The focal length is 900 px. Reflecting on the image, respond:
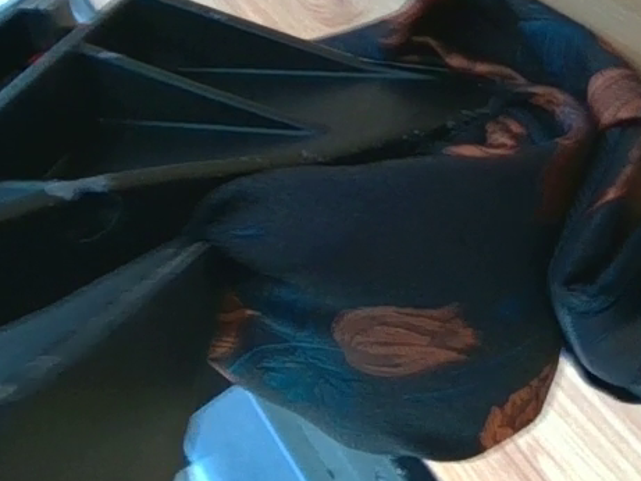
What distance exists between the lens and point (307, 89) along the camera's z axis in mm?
171

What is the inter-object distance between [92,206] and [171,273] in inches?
0.74

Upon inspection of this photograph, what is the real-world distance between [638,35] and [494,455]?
0.156 metres

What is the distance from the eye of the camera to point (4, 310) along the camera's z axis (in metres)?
0.137

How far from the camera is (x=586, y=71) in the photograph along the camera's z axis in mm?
148

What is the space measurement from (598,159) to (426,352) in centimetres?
4.1

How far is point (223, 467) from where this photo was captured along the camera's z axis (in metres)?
0.721

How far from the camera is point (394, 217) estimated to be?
137mm

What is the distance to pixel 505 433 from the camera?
0.501 feet

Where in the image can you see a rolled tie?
[399, 237]

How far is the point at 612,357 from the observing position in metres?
0.145

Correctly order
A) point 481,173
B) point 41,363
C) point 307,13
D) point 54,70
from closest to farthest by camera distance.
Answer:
point 41,363
point 481,173
point 54,70
point 307,13

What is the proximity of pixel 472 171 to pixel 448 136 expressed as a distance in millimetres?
20

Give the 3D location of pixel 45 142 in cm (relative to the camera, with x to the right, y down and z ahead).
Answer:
(-4.8, -1.8, 16.2)

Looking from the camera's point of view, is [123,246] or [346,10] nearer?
[123,246]

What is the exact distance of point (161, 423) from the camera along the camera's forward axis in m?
0.132

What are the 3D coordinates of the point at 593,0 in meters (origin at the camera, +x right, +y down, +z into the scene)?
(0.047, -0.041, 0.148)

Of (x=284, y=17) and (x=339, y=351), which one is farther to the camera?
(x=284, y=17)
